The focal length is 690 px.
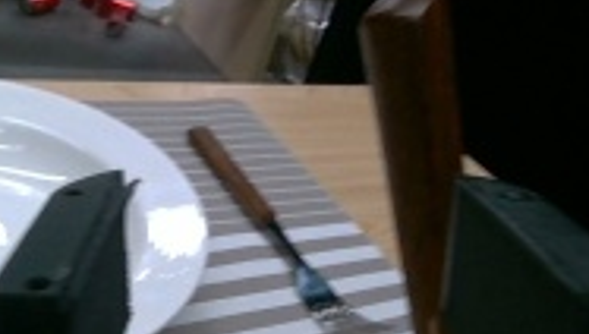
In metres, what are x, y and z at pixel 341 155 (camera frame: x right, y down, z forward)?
(0.034, -0.008, 0.521)

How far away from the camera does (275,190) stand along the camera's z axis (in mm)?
445

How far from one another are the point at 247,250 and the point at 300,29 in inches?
73.48

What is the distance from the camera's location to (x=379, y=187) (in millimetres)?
496

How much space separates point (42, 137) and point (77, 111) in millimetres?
27

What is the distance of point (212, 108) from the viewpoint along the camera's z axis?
51.3 cm

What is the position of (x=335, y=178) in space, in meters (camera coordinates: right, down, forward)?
(0.028, 0.008, 0.486)

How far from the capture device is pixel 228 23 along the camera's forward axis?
7.281 feet

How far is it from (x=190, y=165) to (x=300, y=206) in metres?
0.08

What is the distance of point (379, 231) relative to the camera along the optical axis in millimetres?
447

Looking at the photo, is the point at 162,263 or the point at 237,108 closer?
the point at 162,263

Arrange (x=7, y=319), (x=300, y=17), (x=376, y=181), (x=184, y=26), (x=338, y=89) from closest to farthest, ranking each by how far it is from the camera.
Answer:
1. (x=7, y=319)
2. (x=376, y=181)
3. (x=338, y=89)
4. (x=300, y=17)
5. (x=184, y=26)

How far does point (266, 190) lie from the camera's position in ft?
1.45

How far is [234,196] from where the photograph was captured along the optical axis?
0.42 meters

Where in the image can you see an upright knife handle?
(411, 149)

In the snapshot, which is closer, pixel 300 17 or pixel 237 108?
pixel 237 108

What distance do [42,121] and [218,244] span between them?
0.392 ft

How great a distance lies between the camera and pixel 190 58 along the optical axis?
90.49 inches
